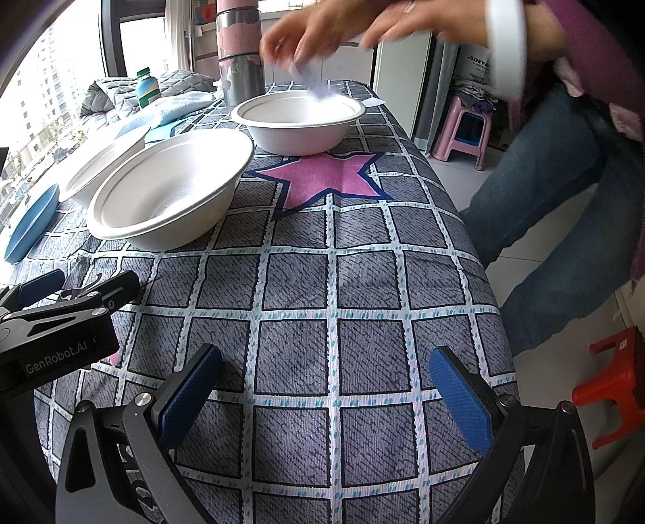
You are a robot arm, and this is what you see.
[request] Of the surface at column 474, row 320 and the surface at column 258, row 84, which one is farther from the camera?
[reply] the surface at column 258, row 84
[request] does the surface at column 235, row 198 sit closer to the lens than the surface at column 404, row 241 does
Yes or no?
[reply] no
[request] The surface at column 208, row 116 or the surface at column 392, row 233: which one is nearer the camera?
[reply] the surface at column 392, row 233
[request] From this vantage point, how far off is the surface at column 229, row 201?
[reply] around 182 millimetres
